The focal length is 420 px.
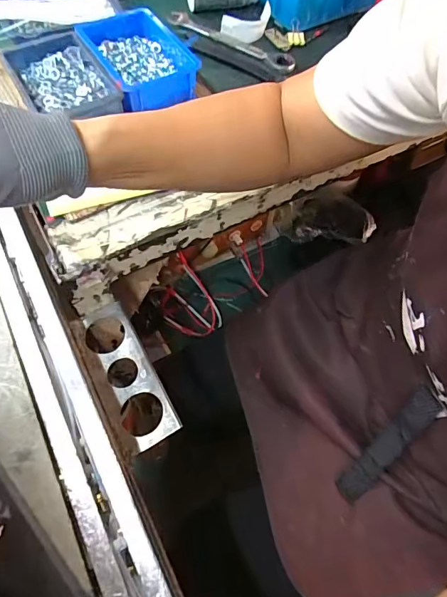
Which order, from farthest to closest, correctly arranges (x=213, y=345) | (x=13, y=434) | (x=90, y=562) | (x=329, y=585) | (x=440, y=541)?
(x=213, y=345) > (x=329, y=585) > (x=440, y=541) > (x=13, y=434) > (x=90, y=562)

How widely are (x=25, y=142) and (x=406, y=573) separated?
494 millimetres

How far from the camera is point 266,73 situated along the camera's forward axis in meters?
0.553

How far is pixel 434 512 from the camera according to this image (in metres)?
0.403

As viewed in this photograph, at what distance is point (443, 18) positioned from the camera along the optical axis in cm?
21.2

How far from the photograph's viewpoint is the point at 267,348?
0.552m

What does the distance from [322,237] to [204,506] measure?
21.58 inches

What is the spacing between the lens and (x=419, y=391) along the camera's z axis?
39.2 cm

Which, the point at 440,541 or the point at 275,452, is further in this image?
the point at 275,452

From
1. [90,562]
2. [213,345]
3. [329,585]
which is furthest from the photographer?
[213,345]

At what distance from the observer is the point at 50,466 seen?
32.7cm

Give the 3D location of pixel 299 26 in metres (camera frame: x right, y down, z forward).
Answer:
(0.112, -0.401, 0.593)

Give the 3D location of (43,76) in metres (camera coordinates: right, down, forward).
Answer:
(-0.207, -0.256, 0.471)

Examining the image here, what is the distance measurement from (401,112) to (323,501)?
401 mm

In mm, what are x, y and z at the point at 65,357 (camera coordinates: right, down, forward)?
(-144, 53, 390)

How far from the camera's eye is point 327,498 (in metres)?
0.470

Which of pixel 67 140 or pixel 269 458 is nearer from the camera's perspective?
pixel 67 140

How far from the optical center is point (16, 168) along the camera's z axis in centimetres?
22.2

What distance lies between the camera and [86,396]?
0.378m

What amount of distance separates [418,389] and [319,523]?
0.638 ft

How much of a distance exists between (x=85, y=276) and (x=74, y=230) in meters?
0.055

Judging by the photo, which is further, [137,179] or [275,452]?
[275,452]

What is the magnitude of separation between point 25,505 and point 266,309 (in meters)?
0.352
